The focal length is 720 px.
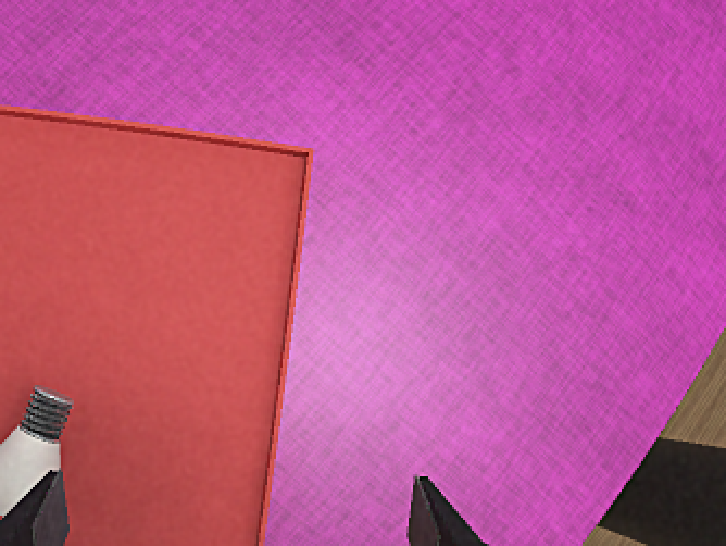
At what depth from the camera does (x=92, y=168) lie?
0.271 meters

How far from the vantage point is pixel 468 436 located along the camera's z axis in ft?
0.996

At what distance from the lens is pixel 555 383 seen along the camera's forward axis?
316 mm

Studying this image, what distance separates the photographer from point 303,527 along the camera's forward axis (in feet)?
0.925

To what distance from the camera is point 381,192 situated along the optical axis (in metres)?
0.304

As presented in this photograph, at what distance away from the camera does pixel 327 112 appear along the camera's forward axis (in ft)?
0.988

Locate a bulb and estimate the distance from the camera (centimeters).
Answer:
[27,451], 23.1 centimeters

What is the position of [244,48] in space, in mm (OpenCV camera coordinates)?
(-49, -96, 295)

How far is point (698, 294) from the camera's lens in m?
0.342

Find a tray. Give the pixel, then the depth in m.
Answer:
(77, 307), 0.265 m

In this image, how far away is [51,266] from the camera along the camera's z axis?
0.864ft
